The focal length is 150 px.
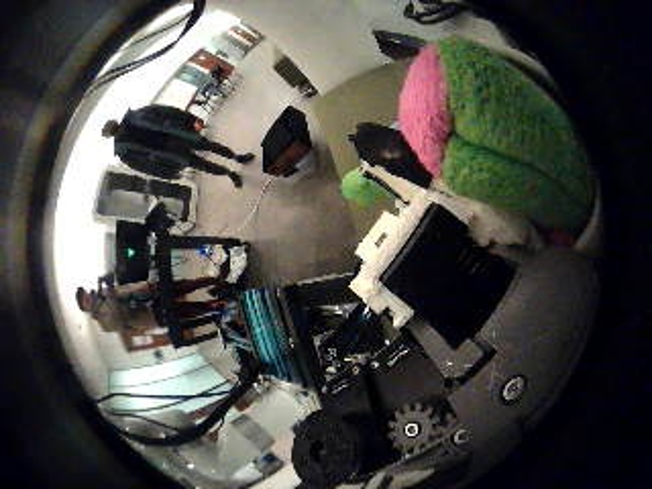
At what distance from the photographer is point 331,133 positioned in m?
0.578

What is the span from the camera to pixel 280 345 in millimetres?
304

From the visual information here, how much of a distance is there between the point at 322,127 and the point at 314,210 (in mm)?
622

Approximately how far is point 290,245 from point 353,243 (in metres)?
0.539

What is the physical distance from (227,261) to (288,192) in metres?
0.800

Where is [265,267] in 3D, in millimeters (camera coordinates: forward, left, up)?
(1398, 539, -258)

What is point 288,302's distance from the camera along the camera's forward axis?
288 mm

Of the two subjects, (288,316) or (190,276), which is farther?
(190,276)

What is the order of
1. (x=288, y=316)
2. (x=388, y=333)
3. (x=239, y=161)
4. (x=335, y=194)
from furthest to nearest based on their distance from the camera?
(x=239, y=161), (x=335, y=194), (x=388, y=333), (x=288, y=316)

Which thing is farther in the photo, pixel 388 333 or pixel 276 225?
pixel 276 225

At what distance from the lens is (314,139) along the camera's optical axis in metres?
1.172

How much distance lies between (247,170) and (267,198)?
626 mm

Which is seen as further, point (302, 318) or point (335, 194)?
point (335, 194)

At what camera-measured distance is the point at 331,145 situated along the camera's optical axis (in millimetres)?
576

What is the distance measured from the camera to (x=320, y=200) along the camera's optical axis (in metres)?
1.122

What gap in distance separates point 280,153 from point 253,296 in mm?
939

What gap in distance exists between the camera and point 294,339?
0.892ft

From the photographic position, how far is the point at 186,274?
239.9 centimetres

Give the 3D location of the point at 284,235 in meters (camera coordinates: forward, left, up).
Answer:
(1.291, 0.328, 0.048)

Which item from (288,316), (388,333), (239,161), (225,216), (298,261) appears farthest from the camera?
(225,216)

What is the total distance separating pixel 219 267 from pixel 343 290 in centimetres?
109.5

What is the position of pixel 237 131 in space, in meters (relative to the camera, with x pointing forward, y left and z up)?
(1.934, 1.378, 1.774)

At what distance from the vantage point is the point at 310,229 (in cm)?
116.0
